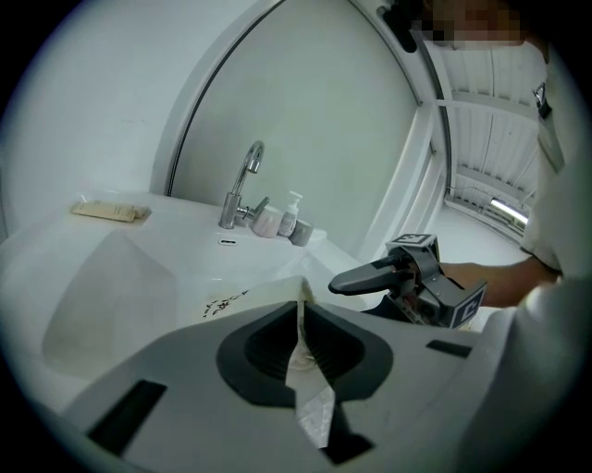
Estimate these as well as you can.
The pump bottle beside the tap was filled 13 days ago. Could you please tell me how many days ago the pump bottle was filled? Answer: The pump bottle was filled 13 days ago.
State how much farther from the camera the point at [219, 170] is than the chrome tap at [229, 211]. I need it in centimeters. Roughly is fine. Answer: 10
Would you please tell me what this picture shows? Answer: It shows a wide-angle view of a white washbasin with a curved metal tap, seen past the parts of a gripper, with a person at the right side.
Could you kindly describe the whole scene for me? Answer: A fisheye camera looks over a pale gripper body towards a white sink with a curved metal tap and a pump bottle beside it. A large mirror-like panel stands behind the sink, and a flat packet rests on the left side of the counter. On the right, a person's arm is near another dark gripper-like device, under a ceiling with a bright light.
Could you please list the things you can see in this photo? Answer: I can see a white sink, a metal tap, a pump bottle, small containers, a flat packet, gripper parts and part of a person.
